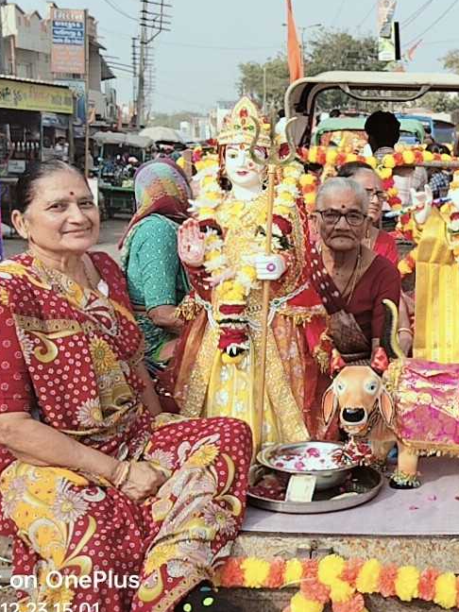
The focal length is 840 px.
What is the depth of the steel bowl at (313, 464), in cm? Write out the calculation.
Endpoints: (260, 465), (356, 465)
Real size: about 36.6 cm
Size in the image = 356 - 260 = 96 px
Depth = focal length * real size / size in the image = 840 * 36.6 / 96 = 320.2 cm
